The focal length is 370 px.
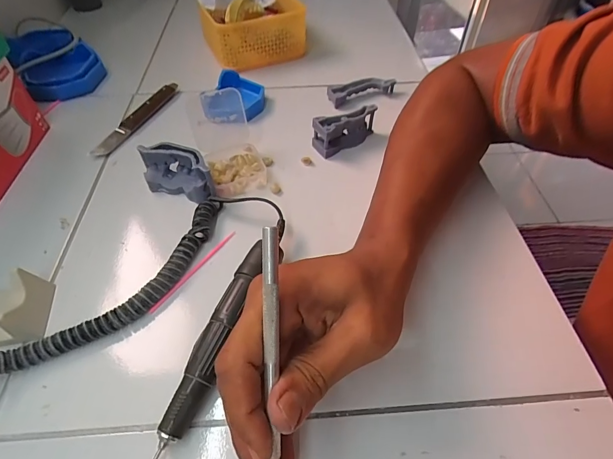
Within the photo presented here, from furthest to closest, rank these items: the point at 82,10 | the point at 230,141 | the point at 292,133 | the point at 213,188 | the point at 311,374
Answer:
the point at 82,10 > the point at 292,133 > the point at 230,141 > the point at 213,188 > the point at 311,374

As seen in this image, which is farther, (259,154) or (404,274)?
(259,154)

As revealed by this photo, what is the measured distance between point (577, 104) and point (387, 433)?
0.270 metres

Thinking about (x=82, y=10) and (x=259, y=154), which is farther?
(x=82, y=10)

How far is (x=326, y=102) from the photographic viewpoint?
1.545 ft

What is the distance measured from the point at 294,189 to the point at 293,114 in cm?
14.2

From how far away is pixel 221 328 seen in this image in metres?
0.248

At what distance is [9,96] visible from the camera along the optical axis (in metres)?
0.367

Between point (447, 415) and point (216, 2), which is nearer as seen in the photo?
point (447, 415)

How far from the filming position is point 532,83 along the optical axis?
29.4 cm

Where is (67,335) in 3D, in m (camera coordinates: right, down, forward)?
(-0.168, 0.074, 0.258)

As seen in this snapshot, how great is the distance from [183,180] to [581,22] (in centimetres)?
35.0

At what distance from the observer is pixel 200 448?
226 mm

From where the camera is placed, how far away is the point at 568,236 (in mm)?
1223

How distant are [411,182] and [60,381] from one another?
0.945 ft

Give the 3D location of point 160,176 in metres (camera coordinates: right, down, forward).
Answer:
(-0.141, -0.051, 0.354)

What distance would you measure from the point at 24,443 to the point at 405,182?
310mm

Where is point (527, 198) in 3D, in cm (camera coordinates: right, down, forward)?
(90.7, -12.9, 150.7)

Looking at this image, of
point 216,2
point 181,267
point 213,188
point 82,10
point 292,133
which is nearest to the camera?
point 181,267

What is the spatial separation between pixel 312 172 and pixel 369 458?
0.260 meters

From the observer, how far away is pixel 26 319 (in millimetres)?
261

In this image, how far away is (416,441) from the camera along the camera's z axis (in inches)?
8.95

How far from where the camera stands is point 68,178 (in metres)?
0.469
